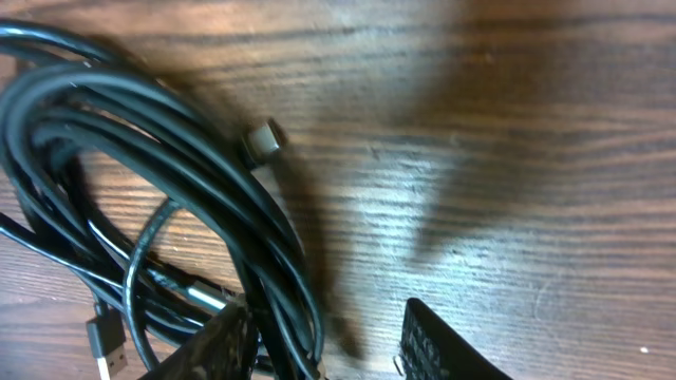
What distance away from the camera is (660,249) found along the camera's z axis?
84 millimetres

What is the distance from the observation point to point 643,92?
0.07 m

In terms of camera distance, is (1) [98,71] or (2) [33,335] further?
(2) [33,335]

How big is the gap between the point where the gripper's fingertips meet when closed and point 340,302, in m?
0.03

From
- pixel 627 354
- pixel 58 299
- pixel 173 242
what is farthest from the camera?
pixel 58 299

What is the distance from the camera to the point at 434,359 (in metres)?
0.07

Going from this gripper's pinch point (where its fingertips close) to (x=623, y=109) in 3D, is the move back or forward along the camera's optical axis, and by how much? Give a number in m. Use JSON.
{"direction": "back", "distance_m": 0.024}

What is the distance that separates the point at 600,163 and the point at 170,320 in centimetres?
15.5

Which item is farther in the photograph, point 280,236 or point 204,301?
point 204,301

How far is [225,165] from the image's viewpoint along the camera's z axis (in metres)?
0.09

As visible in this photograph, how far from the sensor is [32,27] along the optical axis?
9.5 cm

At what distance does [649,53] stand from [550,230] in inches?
1.74

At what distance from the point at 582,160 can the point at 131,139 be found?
110mm

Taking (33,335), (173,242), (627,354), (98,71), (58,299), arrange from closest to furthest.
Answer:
1. (98,71)
2. (627,354)
3. (173,242)
4. (58,299)
5. (33,335)

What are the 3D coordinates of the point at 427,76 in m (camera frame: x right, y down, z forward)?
(0.021, -0.026, 0.078)

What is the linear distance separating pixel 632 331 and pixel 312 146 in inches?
4.23

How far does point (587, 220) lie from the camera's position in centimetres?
8.5

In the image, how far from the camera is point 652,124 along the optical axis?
0.232ft

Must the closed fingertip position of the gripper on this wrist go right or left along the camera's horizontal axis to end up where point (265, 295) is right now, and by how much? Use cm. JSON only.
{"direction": "left", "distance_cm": 2.1}

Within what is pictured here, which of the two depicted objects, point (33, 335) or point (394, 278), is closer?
point (394, 278)

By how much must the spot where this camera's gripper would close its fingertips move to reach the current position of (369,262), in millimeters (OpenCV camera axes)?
(11, -11, 17)

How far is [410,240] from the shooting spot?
10.3 centimetres

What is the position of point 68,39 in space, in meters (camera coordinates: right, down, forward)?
(-0.074, -0.041, 0.094)

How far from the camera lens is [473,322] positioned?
0.11 metres

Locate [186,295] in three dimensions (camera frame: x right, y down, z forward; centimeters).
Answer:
(-6.0, 4.3, 13.7)

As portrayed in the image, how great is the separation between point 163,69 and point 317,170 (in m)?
0.05

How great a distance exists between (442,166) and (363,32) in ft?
0.12
